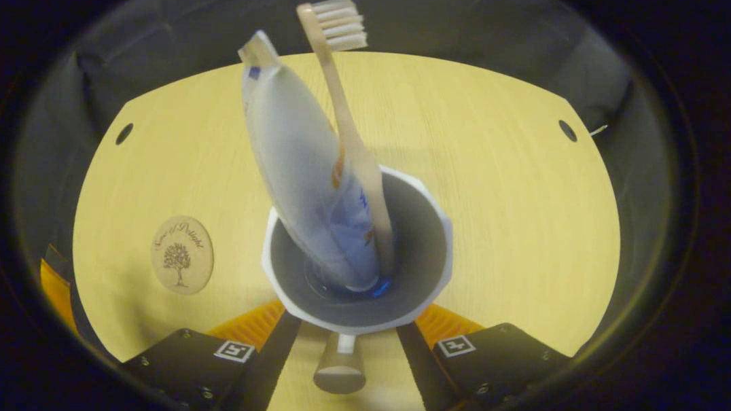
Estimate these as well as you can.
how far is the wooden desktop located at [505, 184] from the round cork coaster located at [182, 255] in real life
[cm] 35.8
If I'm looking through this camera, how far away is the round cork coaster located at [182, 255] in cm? 15.9
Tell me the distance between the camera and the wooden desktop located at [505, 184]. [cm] 21.1
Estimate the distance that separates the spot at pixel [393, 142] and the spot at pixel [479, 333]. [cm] 20.3
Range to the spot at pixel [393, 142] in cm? 21.8
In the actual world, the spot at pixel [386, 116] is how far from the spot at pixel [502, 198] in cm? 16.6
